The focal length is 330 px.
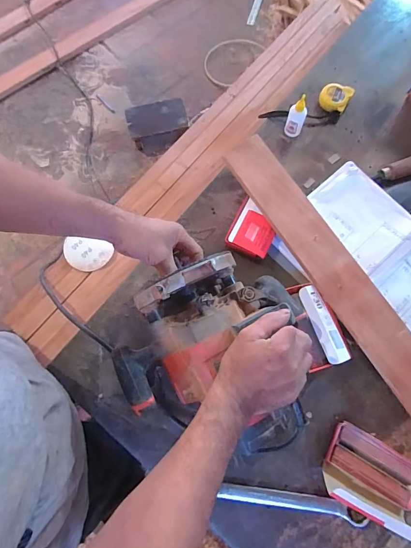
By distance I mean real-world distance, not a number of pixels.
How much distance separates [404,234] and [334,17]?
0.620 metres

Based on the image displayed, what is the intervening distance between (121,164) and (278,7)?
1346 mm

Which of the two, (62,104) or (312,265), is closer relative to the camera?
(312,265)

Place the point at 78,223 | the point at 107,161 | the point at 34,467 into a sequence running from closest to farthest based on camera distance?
the point at 34,467 → the point at 78,223 → the point at 107,161

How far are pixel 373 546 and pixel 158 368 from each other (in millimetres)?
393

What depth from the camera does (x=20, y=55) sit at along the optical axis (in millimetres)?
1719

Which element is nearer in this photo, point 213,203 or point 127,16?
point 213,203

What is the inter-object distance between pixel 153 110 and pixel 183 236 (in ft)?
4.295

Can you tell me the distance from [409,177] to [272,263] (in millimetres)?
317

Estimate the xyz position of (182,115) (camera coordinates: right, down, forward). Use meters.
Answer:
(-0.103, -0.734, 1.494)

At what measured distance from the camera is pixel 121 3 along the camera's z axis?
193.5 centimetres

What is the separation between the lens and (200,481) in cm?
31.3

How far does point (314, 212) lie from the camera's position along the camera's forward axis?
0.585m

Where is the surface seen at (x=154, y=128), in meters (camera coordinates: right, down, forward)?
(-0.237, -0.680, 1.510)

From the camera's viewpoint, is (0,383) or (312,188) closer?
(0,383)

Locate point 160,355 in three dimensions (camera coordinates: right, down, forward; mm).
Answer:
(-62, 111, 452)

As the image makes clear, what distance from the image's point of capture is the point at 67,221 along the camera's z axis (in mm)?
425

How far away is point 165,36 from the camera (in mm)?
1787

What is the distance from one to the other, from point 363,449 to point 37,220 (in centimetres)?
55.8

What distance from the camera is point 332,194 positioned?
606 mm

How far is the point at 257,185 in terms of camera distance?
582 mm

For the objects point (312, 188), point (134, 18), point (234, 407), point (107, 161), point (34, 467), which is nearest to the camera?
point (34, 467)

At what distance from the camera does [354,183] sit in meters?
0.604
